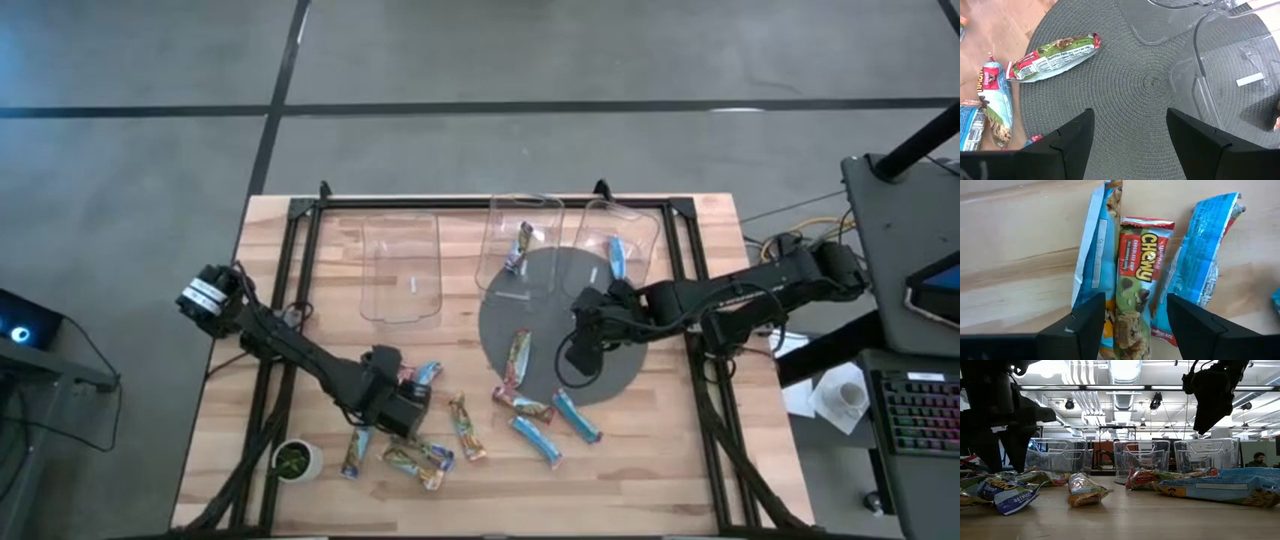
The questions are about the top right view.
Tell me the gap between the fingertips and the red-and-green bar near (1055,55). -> ~0.157 m
